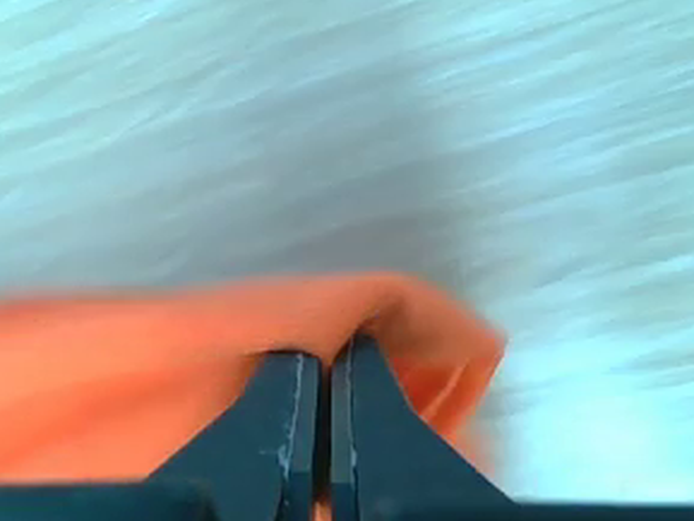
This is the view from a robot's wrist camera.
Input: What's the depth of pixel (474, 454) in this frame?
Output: 32.5 cm
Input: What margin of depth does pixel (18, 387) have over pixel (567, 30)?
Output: 6.8 cm
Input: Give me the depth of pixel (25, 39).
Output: 37.0 cm
